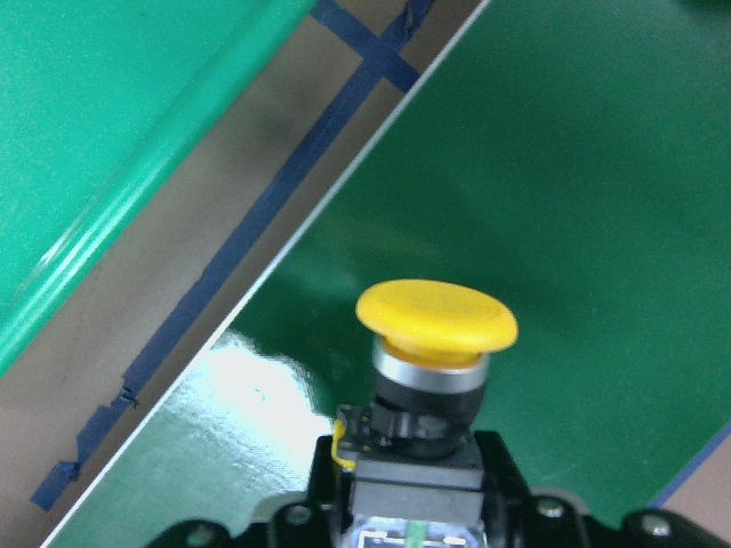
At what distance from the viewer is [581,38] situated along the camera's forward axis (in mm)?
152

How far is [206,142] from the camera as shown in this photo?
0.705ft

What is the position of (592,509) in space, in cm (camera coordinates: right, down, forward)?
(7.7, 8.1, 18.2)

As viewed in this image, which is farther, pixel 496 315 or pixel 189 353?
pixel 189 353

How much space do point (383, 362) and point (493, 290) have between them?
51 millimetres

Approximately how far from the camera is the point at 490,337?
128mm

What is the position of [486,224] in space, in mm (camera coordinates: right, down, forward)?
(36, -15, 161)

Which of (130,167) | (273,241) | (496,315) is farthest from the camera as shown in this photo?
(273,241)

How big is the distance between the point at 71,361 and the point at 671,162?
0.24 meters

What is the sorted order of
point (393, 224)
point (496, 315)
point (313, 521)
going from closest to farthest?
point (313, 521), point (496, 315), point (393, 224)

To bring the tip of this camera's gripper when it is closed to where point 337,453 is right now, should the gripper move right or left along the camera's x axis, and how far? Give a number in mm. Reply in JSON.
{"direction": "left", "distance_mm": 19}

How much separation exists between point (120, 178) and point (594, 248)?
0.554 feet

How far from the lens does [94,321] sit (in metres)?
0.23

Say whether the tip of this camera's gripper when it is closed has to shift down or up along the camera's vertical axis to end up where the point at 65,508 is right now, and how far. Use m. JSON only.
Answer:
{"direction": "down", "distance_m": 0.050}

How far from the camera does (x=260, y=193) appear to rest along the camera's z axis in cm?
22.1

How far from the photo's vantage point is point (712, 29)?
154 mm

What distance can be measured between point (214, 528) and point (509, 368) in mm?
102

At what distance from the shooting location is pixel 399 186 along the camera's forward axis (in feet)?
0.51

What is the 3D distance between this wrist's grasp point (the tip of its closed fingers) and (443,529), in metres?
0.03

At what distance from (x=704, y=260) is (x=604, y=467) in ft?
0.25

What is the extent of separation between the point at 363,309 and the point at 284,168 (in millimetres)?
101

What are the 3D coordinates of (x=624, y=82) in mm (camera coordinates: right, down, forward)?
(75, -56, 155)

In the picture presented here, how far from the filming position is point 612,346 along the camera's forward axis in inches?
6.76

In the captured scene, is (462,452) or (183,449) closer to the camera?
(462,452)

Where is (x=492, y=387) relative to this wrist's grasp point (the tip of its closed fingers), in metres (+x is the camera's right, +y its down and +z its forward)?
(0.029, -0.021, 0.012)

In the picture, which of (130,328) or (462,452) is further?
(130,328)

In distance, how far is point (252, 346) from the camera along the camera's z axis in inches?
6.42
